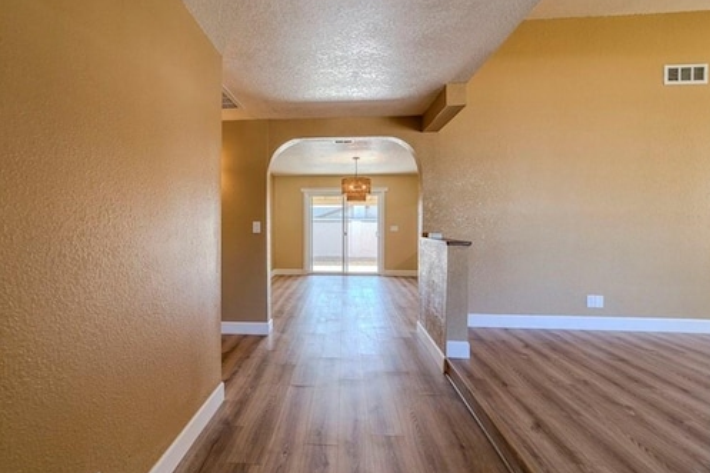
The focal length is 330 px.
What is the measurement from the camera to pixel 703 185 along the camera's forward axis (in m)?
3.71

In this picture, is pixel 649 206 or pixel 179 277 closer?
pixel 179 277

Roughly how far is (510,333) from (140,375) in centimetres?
329

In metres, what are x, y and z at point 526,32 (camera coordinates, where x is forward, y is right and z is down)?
(3.57, 1.74, -2.14)

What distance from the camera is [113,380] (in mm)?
1112

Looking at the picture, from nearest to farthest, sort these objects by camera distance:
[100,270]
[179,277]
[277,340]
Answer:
1. [100,270]
2. [179,277]
3. [277,340]

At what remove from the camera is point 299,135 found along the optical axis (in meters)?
3.52

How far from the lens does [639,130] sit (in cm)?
366

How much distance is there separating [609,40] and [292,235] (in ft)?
20.7

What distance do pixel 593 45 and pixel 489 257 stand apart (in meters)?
2.40

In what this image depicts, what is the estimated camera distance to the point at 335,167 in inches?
280

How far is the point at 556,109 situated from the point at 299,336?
3598 millimetres

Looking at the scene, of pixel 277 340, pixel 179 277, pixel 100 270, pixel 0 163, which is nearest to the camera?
pixel 0 163

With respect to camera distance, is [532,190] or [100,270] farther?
[532,190]

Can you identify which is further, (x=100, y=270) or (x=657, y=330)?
(x=657, y=330)

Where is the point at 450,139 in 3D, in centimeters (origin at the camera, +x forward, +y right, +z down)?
(358, 97, -104)

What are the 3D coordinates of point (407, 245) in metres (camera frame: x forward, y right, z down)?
(8.13, 1.18, 0.18)

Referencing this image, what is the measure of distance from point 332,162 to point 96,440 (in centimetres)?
584

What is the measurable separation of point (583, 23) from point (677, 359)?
322 centimetres

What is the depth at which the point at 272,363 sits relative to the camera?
2.82 metres

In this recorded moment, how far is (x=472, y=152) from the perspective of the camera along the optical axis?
3.60 m

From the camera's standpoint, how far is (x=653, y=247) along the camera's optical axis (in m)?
3.74

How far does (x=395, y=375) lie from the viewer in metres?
2.70
